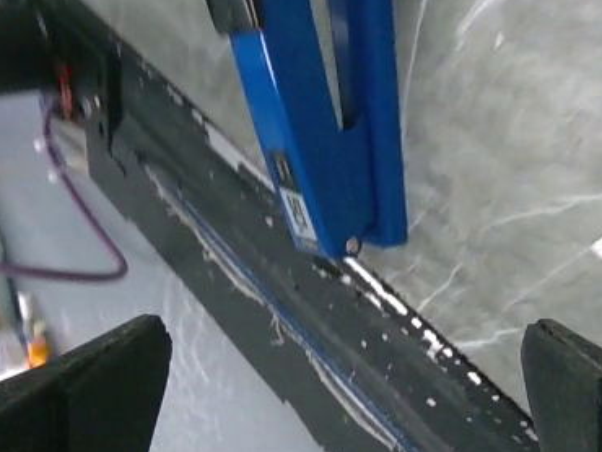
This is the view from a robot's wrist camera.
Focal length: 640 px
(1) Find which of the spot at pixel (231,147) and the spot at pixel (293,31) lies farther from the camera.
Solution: I'd go with the spot at pixel (231,147).
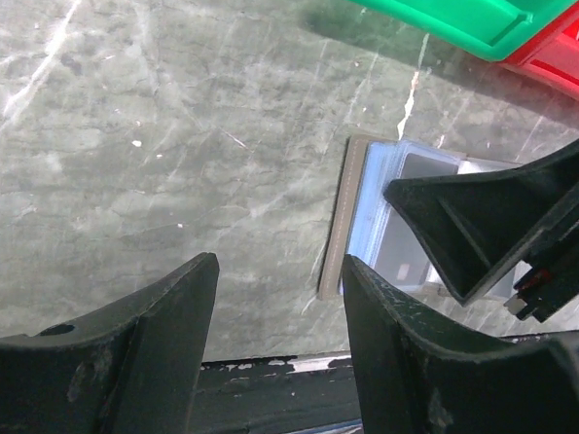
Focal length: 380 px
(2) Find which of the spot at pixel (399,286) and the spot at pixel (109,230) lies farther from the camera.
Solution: I'd go with the spot at pixel (399,286).
